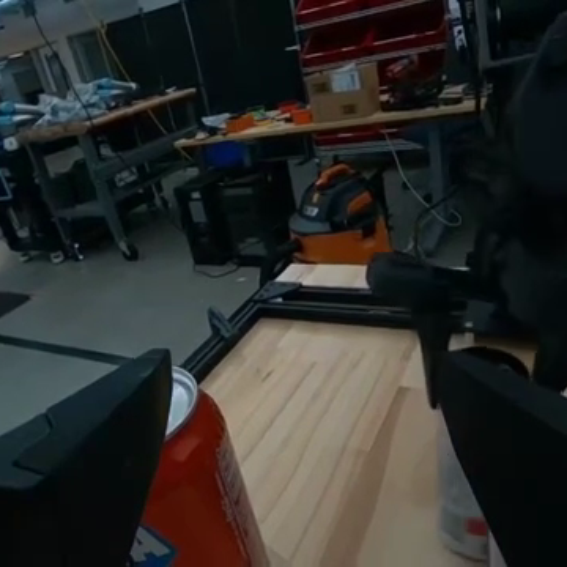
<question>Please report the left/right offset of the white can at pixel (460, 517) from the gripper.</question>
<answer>right 0.135 m</answer>
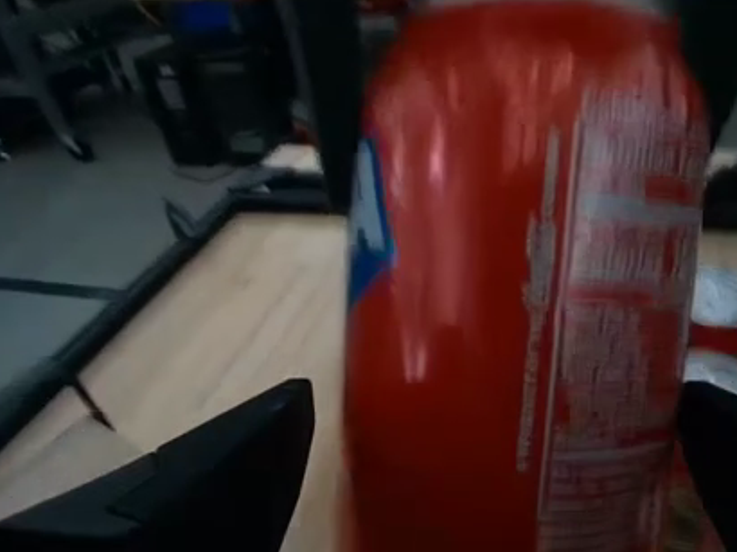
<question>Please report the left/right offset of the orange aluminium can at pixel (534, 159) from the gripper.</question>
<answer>right 0.002 m</answer>
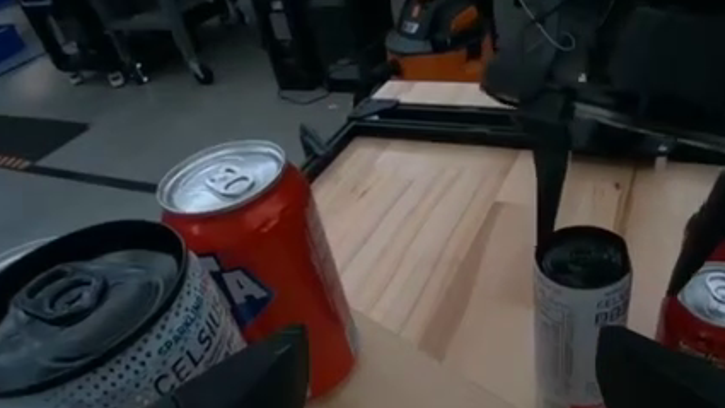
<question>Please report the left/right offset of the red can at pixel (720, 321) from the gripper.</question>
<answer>right 0.166 m</answer>
